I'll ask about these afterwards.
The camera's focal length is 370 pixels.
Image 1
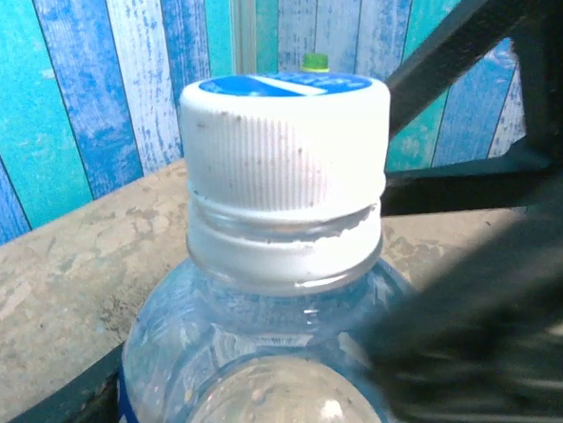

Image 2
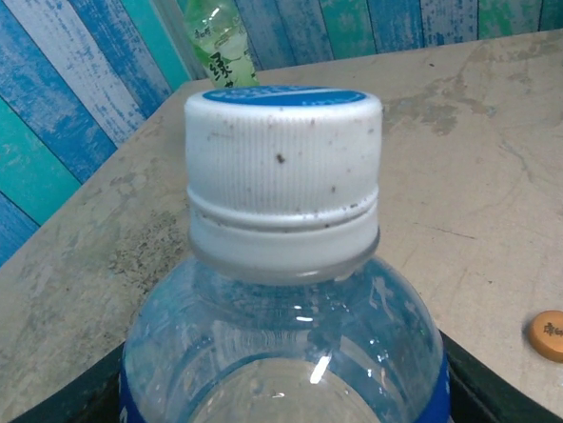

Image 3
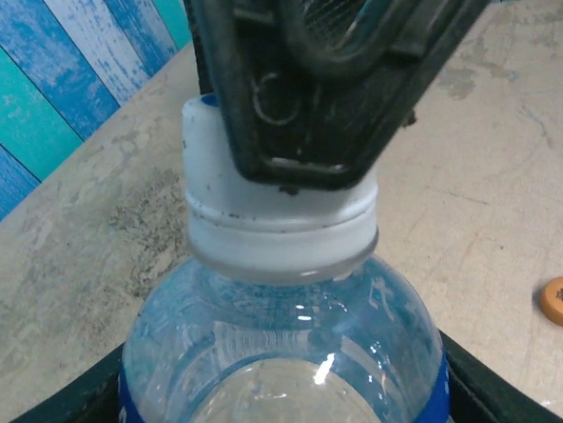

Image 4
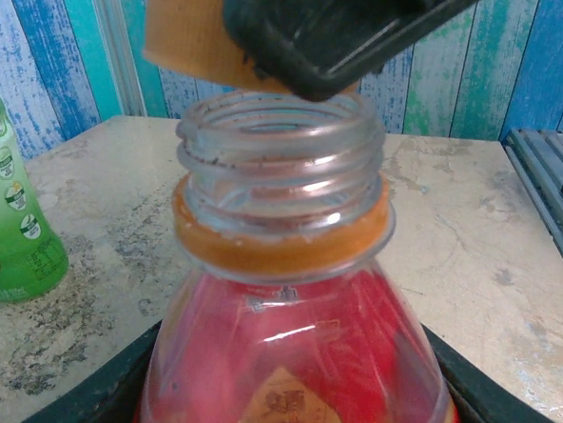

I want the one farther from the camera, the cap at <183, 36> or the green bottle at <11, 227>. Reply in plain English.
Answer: Seen from the camera, of the cap at <183, 36> and the green bottle at <11, 227> the further one is the green bottle.
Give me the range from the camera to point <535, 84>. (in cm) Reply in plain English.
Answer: Point <535, 84> appears at a camera distance of 57.7cm.
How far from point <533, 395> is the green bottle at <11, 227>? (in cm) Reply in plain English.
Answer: Taking depth into account, the green bottle at <11, 227> and point <533, 395> are 39.1cm apart.
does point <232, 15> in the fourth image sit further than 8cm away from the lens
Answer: No.
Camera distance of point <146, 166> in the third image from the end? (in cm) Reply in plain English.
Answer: The scene depth at point <146, 166> in the third image from the end is 57.8cm.
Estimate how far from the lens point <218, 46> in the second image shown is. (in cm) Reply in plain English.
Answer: Looking through the camera, point <218, 46> in the second image shown is about 41.0cm away.
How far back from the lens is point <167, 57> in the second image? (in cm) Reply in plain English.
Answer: Point <167, 57> in the second image appears at a camera distance of 77.2cm.
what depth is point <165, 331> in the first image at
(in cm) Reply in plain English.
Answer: Measured from the camera, point <165, 331> in the first image is 6.2cm away.
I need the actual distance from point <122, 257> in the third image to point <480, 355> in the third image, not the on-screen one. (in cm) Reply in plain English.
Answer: Going straight from point <122, 257> in the third image to point <480, 355> in the third image covers 32.8cm.
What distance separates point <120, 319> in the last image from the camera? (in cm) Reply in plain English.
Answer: From the look of it, point <120, 319> in the last image is 30.1cm from the camera.
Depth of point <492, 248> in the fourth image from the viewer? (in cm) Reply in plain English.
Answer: The z-distance from the camera to point <492, 248> in the fourth image is 36.0cm.
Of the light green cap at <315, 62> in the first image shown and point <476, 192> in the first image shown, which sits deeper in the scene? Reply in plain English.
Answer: Given the light green cap at <315, 62> in the first image shown and point <476, 192> in the first image shown, the farther one from the lens is the light green cap at <315, 62> in the first image shown.
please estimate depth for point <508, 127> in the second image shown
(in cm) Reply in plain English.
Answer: The range from the camera to point <508, 127> in the second image shown is 38.0cm.
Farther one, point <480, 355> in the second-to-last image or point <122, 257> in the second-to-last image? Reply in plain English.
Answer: Out of point <480, 355> in the second-to-last image and point <122, 257> in the second-to-last image, the one further from the camera is point <122, 257> in the second-to-last image.
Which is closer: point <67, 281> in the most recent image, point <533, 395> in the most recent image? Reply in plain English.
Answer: Measured from the camera, the closer of point <67, 281> in the most recent image and point <533, 395> in the most recent image is point <533, 395> in the most recent image.
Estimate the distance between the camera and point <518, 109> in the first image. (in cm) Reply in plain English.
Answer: Measured from the camera, point <518, 109> in the first image is 53.5cm away.
